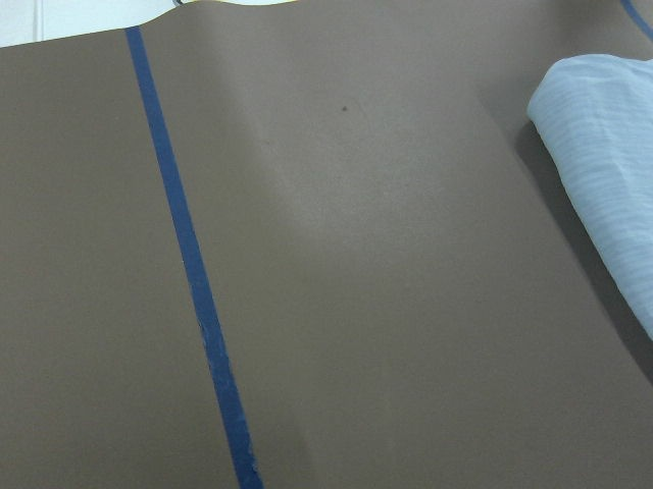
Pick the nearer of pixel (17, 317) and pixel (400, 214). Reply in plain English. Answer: Pixel (17, 317) is nearer.
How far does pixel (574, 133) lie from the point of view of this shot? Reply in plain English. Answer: Approximately 0.302 m.
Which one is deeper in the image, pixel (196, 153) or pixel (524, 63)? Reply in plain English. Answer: That would be pixel (524, 63).
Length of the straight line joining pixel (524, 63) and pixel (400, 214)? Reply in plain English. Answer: Roughly 0.178 m.
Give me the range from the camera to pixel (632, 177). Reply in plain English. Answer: Depth: 0.297 m.
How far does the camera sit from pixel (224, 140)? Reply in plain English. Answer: About 0.300 m.
